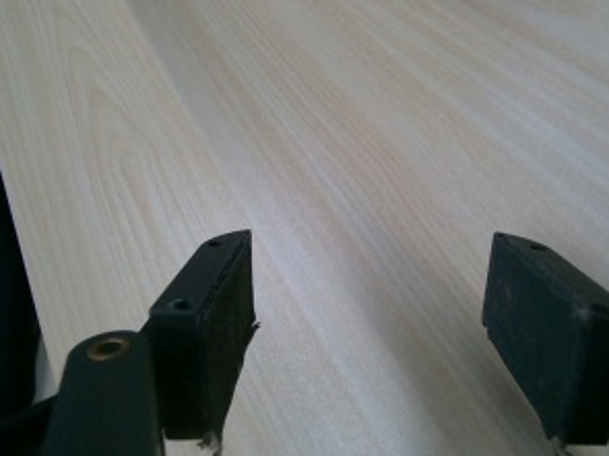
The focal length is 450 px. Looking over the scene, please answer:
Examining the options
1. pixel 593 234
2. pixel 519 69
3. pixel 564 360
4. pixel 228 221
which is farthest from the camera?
pixel 228 221

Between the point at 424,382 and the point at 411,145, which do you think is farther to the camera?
the point at 411,145

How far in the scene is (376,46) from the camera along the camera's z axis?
0.555 ft

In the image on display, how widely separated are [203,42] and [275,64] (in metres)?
0.046

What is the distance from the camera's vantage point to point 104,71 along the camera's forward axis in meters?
0.237

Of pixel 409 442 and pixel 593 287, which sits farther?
pixel 409 442

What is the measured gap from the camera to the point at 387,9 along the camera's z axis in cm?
17.2

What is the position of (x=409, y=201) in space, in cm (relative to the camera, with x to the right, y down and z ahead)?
(3.5, -0.9, 14.5)

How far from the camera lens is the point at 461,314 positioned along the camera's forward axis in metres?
0.129

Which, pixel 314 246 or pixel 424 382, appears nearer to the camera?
pixel 424 382

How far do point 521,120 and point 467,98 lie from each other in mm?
19

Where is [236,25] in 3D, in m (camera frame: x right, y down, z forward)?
(-0.031, -0.092, 0.205)

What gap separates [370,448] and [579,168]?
102 millimetres

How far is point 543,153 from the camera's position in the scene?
132mm

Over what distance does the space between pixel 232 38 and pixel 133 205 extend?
8.7 cm

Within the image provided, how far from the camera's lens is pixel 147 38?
0.753ft

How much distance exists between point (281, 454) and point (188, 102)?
149mm

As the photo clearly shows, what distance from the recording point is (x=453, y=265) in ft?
0.439

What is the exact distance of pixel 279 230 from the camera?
16.3cm

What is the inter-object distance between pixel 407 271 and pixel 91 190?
15.4cm

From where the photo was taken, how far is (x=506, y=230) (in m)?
0.130

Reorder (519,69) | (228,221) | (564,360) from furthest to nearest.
(228,221) → (519,69) → (564,360)

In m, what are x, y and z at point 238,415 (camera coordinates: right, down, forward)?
(-0.022, 0.062, 0.149)
